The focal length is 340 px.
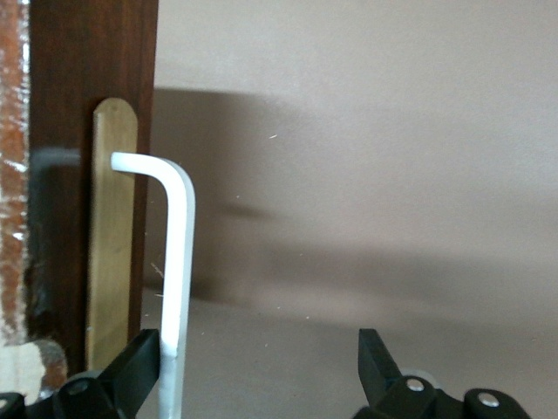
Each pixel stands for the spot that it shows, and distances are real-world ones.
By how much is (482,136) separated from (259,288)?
0.697ft

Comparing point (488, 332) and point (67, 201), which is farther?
point (488, 332)

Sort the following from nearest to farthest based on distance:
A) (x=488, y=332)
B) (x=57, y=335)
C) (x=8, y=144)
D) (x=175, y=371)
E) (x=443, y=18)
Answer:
(x=8, y=144) → (x=57, y=335) → (x=175, y=371) → (x=443, y=18) → (x=488, y=332)

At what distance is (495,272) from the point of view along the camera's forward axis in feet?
0.865

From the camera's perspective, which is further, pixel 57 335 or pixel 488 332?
pixel 488 332

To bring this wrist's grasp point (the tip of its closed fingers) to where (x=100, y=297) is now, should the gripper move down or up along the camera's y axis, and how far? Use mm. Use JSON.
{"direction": "up", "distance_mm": 27}

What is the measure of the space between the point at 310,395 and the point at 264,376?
0.142ft

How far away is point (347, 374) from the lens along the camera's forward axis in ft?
0.938

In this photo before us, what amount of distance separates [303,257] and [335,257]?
26 mm

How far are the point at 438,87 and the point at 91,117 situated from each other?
23.6 cm

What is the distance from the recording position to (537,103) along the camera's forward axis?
24.7cm

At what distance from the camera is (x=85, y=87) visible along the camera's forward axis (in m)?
0.120

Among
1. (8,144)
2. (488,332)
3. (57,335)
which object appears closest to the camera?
(8,144)

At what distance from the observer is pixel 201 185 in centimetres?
28.2

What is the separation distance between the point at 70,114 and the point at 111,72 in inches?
1.18

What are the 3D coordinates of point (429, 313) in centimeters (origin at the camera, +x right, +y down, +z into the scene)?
(12.0, 8.1, 27.3)

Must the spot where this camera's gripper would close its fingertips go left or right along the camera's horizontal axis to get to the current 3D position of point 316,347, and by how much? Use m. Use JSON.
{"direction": "right", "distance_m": 0.040}

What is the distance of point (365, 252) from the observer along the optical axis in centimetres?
27.3

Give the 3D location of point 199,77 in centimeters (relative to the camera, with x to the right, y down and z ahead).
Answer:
(-6.7, -11.0, 27.2)

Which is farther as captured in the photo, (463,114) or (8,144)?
(463,114)

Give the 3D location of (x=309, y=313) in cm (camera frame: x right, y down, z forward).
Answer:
(2.3, 8.4, 28.4)

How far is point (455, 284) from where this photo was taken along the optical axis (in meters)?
0.268

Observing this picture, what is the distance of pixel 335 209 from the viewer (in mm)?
272

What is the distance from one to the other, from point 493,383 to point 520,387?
20 mm

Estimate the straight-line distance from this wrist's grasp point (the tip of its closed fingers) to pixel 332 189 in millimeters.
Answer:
143

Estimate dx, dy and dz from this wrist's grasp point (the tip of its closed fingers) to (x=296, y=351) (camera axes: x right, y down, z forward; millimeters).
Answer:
(23, 56, 124)

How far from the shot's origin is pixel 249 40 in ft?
0.868
